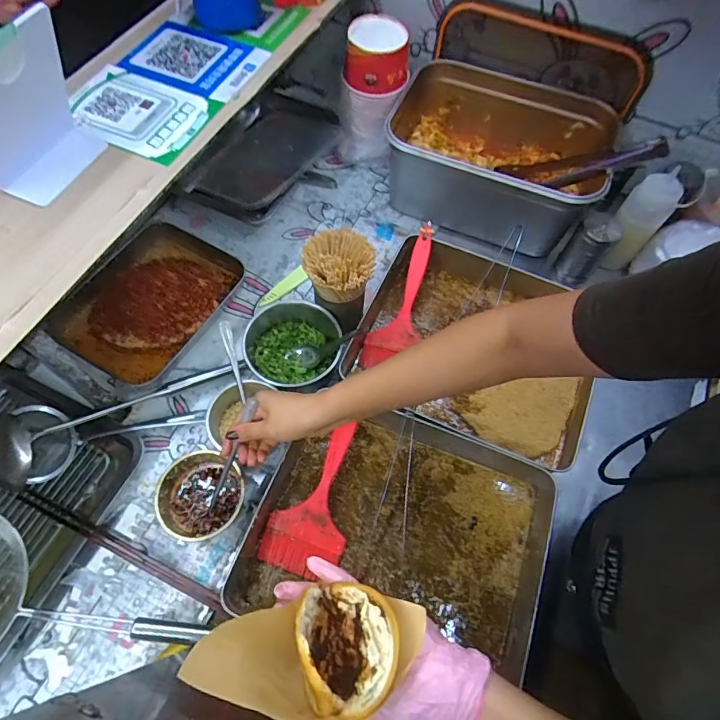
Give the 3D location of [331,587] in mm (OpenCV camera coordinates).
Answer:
(-24, 193, 383)

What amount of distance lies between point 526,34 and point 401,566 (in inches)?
32.68

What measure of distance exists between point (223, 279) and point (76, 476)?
0.354m

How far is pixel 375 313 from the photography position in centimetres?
67.8

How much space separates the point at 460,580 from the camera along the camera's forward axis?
0.554 meters

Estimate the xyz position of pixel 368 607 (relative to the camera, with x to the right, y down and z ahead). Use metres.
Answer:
(0.007, 0.201, 0.366)

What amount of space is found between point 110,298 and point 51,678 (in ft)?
1.572

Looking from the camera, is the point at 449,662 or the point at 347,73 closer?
the point at 449,662

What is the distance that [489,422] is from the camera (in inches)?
24.56

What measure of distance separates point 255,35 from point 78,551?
72.6 cm

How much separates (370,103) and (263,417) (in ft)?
1.956

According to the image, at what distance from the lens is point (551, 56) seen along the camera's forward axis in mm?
752

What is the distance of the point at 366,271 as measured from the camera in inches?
23.15

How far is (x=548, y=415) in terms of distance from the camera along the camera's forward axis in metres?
0.626

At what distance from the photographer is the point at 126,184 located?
50.6cm

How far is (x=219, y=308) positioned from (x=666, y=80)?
2.568 ft

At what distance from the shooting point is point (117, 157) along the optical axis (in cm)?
50.7

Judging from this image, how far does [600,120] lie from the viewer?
0.758 m

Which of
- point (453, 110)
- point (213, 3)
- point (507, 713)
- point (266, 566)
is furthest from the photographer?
point (453, 110)

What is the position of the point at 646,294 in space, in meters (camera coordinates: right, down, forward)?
(0.233, -0.053, 0.366)

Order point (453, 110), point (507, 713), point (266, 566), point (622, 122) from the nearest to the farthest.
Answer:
point (507, 713)
point (266, 566)
point (622, 122)
point (453, 110)

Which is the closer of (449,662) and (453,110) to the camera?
(449,662)

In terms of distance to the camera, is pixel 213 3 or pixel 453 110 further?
pixel 453 110
